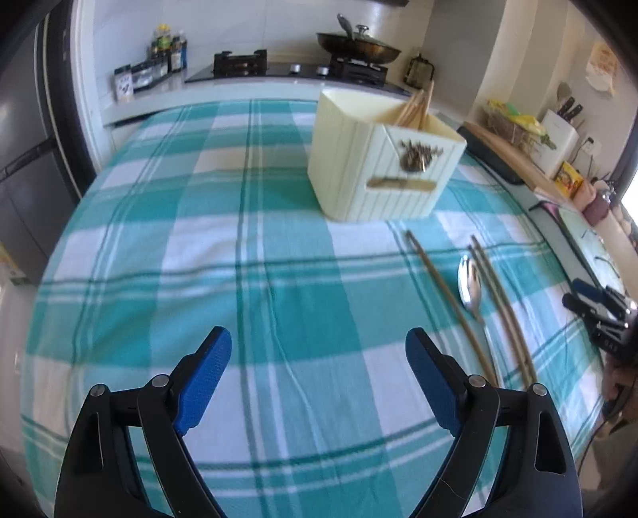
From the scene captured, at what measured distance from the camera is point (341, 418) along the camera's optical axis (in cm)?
15.6

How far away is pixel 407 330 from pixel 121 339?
0.256 meters

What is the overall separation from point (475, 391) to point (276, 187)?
0.300 metres

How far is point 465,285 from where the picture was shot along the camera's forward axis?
233 millimetres

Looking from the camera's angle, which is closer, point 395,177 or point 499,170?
point 395,177

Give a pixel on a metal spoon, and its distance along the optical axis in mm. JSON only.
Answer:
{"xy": [471, 286], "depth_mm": 232}

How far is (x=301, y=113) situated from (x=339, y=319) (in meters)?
0.486

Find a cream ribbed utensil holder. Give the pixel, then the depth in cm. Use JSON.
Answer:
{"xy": [378, 159], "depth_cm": 21.6}

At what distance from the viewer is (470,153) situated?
523 millimetres

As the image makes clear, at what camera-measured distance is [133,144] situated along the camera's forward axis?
352 mm

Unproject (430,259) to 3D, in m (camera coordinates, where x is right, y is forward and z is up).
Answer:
(0.132, 0.267, 0.005)

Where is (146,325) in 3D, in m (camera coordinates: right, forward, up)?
(-0.147, 0.170, -0.053)

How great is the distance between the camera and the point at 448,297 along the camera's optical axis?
234 millimetres

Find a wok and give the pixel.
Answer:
[359,45]

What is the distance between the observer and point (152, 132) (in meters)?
0.386

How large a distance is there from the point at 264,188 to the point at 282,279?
139 millimetres

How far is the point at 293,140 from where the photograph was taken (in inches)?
15.55

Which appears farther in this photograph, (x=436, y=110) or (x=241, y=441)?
(x=436, y=110)

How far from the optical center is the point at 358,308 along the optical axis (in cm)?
21.6
